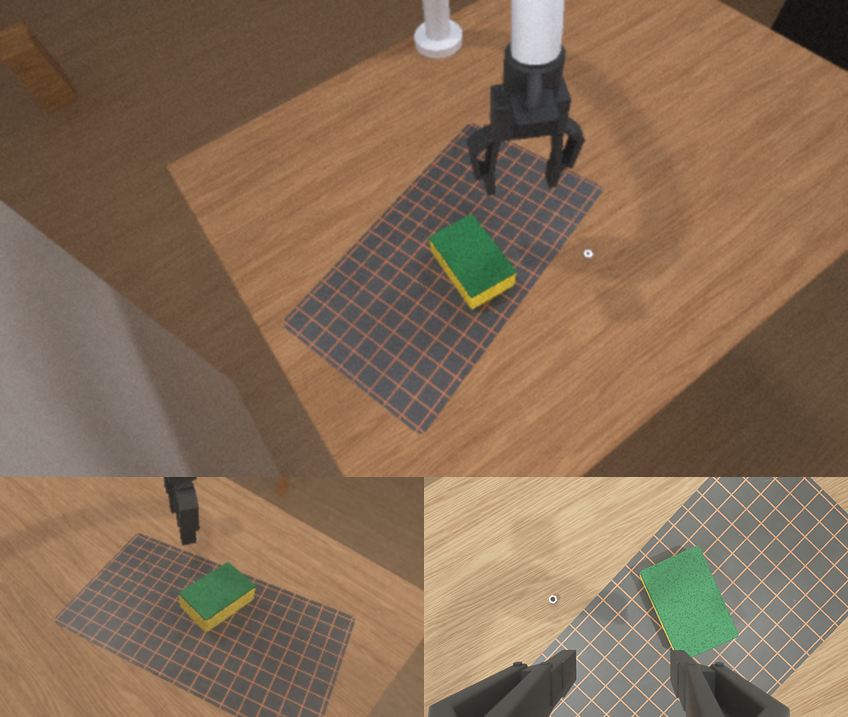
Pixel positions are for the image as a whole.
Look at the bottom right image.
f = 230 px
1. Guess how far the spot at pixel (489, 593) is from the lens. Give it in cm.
29.1 cm
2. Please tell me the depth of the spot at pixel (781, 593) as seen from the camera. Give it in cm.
28.9 cm
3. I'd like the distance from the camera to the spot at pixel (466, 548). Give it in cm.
29.0 cm
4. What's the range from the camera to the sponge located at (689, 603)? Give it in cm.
24.9 cm
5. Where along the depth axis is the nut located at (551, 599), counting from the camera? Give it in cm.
28.9 cm
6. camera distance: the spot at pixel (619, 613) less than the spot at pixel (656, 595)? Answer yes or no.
no
